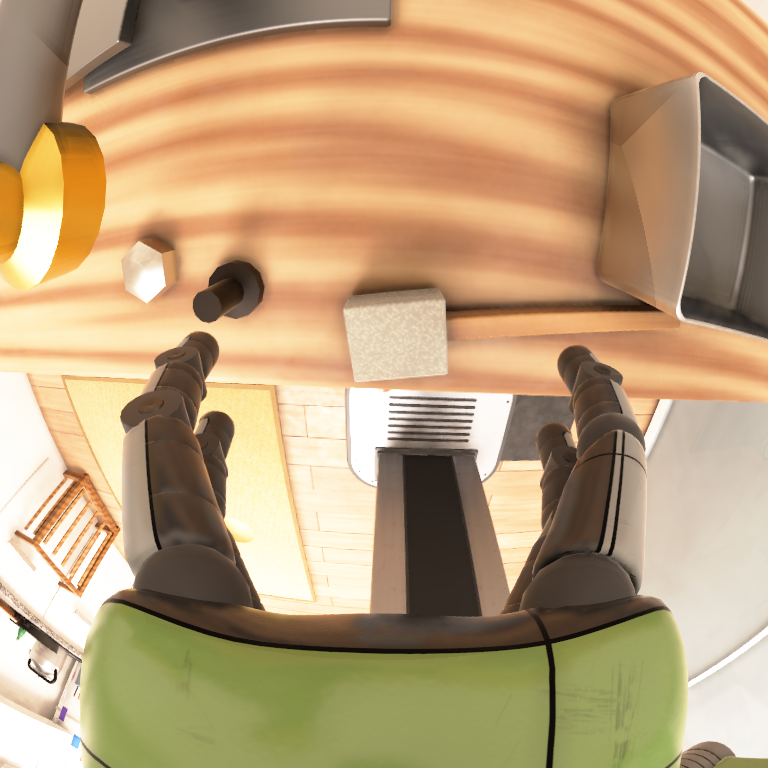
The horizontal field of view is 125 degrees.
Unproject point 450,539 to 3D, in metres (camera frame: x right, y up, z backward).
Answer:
(0.144, -0.337, -0.702)

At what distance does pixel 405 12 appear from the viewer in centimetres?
13.2

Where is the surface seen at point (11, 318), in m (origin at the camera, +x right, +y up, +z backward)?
(-0.417, 0.073, -0.229)

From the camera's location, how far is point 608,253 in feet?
0.623

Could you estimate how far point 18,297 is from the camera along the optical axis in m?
0.218

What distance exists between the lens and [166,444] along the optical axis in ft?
0.200

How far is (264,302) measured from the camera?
230mm

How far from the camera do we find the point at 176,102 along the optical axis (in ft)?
0.516

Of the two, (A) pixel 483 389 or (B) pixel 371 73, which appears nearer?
(B) pixel 371 73

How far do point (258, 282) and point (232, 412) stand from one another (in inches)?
44.11

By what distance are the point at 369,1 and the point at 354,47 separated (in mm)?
35

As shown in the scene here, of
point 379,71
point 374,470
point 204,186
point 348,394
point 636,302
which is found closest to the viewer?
point 379,71

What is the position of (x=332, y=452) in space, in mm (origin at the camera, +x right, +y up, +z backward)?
(-195, -260, -1308)

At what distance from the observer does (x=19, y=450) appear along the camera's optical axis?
110.7 centimetres

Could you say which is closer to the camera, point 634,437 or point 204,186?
point 634,437

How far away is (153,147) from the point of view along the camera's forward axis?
0.172 metres

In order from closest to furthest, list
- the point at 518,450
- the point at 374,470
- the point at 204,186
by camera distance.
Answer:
the point at 204,186
the point at 374,470
the point at 518,450

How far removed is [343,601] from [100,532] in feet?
5.516

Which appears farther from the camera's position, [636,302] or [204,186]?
[636,302]

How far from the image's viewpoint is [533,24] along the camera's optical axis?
0.422 feet

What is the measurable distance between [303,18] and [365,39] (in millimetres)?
42

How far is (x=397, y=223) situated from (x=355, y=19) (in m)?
0.142

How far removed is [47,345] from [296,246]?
299 mm
